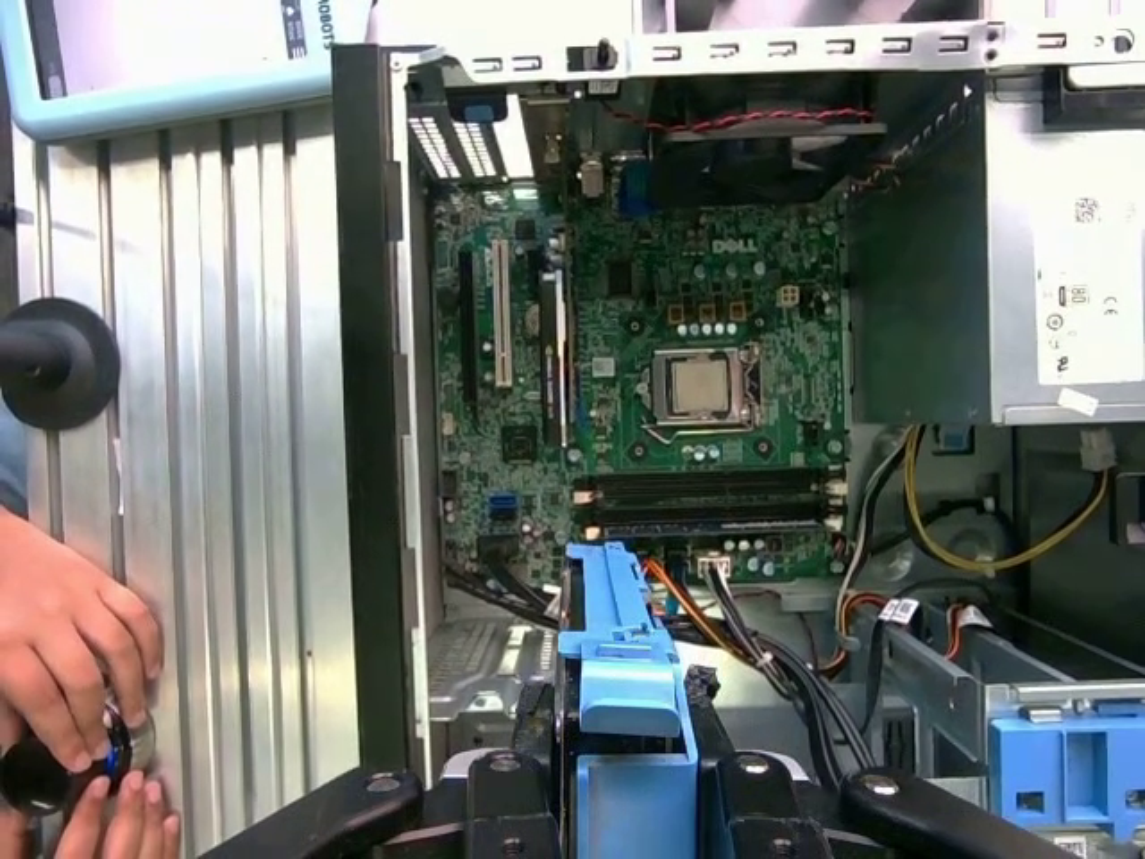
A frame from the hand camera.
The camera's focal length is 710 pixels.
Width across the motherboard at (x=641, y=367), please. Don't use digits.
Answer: twenty-four centimetres
